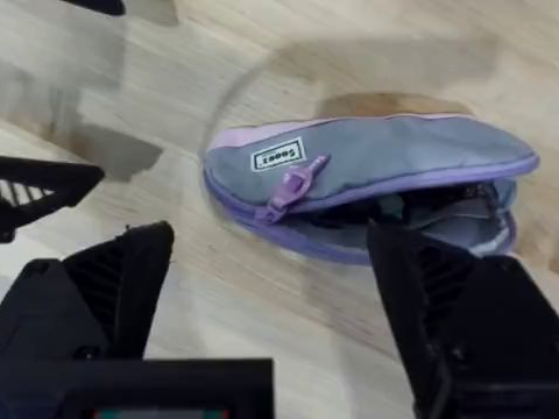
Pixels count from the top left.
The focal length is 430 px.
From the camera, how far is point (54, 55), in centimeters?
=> 33.9 centimeters from the camera.
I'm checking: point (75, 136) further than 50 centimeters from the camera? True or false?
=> False.
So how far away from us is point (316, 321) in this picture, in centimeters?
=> Roughly 38.8 centimeters.
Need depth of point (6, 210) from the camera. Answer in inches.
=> The camera is 8.8 inches from point (6, 210).
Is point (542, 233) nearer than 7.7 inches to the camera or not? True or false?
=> False.
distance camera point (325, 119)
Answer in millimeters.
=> The camera is 341 millimeters from point (325, 119).
